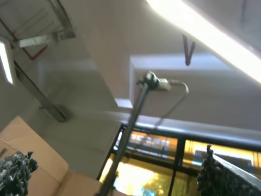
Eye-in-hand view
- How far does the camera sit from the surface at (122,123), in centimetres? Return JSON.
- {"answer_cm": 378.9}
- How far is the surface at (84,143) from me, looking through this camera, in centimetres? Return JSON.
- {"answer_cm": 369.6}
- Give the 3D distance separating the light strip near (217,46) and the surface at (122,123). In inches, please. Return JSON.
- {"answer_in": 106.5}
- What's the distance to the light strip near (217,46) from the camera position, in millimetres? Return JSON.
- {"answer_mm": 1400}
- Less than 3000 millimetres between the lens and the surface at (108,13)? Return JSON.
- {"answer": true}
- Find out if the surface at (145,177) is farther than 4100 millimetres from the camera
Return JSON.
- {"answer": false}
